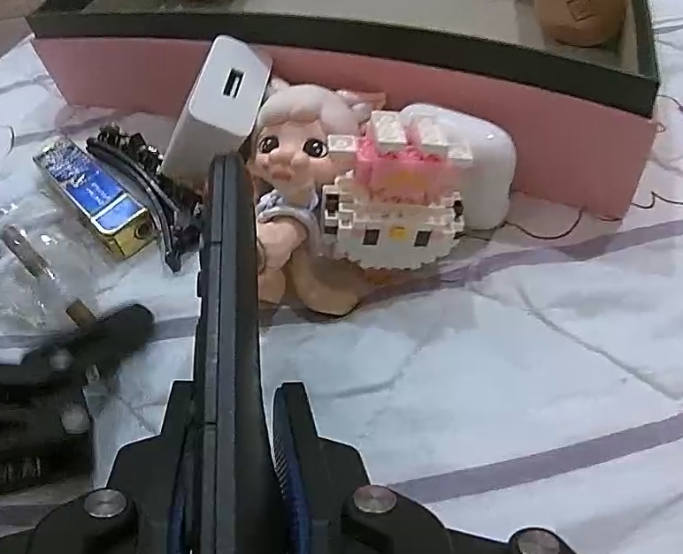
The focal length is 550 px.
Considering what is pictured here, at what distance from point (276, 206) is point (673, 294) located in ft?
0.456

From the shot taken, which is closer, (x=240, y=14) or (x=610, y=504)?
(x=610, y=504)

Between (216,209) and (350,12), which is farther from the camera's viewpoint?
(350,12)

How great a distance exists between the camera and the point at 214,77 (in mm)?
175

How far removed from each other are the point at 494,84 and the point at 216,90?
0.093m

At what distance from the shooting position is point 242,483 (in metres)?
0.082

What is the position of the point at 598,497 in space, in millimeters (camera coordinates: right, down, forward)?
(74, 60, 131)

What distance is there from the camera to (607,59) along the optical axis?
0.748 feet

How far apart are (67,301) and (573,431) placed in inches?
6.72

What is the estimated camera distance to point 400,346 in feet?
0.545

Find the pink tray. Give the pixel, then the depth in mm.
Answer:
(333, 74), 186 mm

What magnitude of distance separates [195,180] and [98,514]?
0.502ft

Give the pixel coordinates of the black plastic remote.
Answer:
(227, 330)

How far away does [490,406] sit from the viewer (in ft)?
0.496

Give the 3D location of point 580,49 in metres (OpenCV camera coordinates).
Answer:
(0.124, -0.109, 0.236)

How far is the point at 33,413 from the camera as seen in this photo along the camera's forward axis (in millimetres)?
121

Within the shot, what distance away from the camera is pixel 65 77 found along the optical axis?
24.7 cm

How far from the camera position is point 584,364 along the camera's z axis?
0.154 meters
